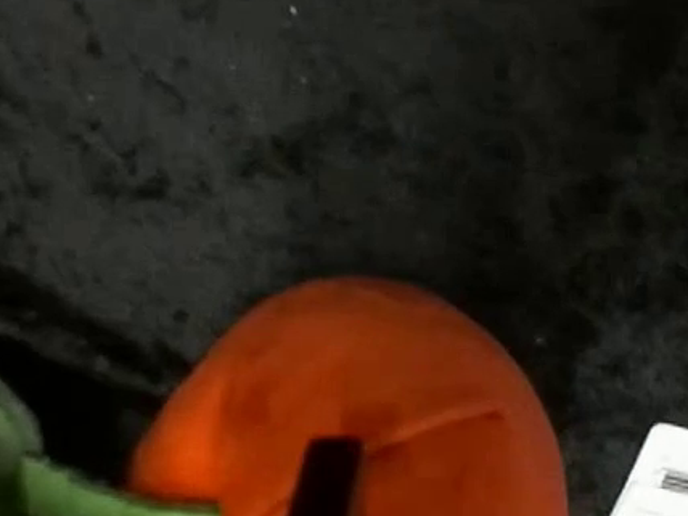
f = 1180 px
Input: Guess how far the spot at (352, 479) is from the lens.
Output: About 5.7 inches from the camera.
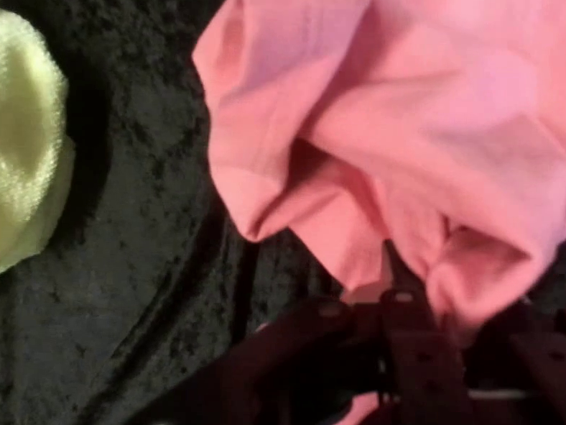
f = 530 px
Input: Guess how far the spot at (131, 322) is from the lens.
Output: About 11.1 inches from the camera.
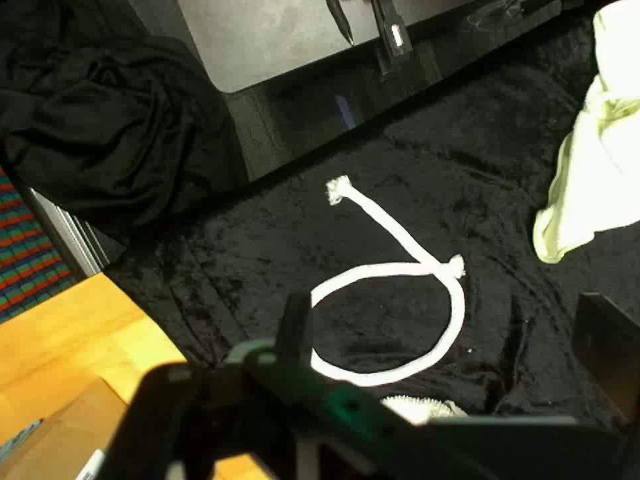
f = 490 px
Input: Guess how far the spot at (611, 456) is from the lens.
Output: About 3.2 inches from the camera.
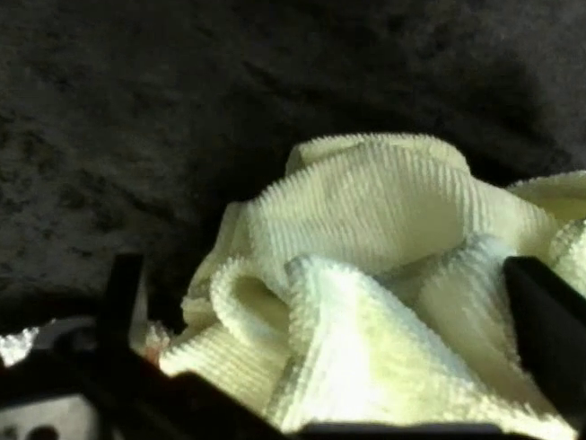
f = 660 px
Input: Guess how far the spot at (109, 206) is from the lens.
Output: About 9.4 inches from the camera.
